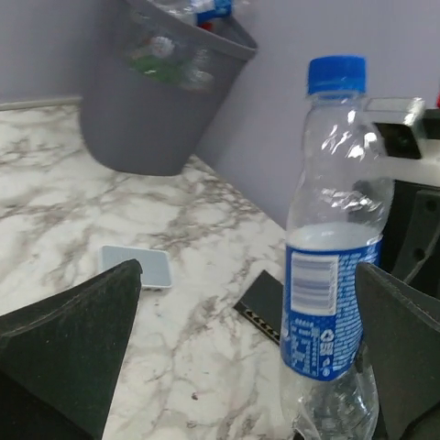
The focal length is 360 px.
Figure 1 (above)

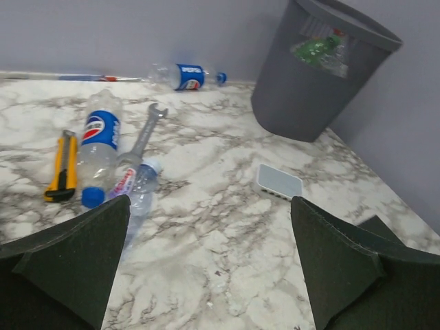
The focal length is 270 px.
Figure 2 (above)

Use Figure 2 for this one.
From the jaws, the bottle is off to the left as seen in the photo.
